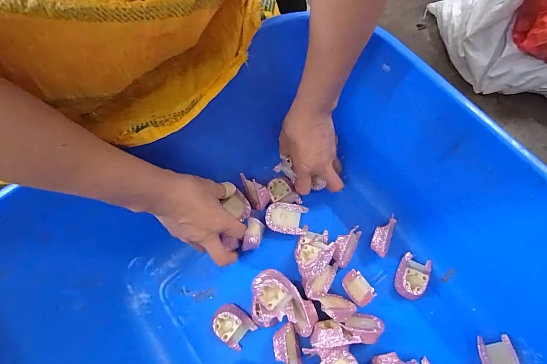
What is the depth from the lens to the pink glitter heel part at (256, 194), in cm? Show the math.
Edges: (240, 172), (263, 209)
Actual span across the line of sight ≈ 6.0 cm
Apparent span = √((263 - 240)² + (209 - 172)²) = 44 px
Focal length ≈ 290 px
Depth = focal length · actual span / apparent span = 290 · 6.0 / 44 = 39.5 cm
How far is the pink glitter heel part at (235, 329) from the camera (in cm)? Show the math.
Edges: (221, 306), (253, 331)
Actual span across the line of sight ≈ 5.2 cm
Apparent span = √((253 - 221)² + (331 - 306)²) = 41 px
Depth = focal length · actual span / apparent span = 290 · 5.2 / 41 = 36.8 cm
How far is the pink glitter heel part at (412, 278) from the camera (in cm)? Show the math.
Edges: (428, 260), (412, 299)
Actual span across the line of sight ≈ 5.6 cm
Apparent span = √((428 - 412)² + (299 - 260)²) = 42 px
Depth = focal length · actual span / apparent span = 290 · 5.6 / 42 = 38.7 cm
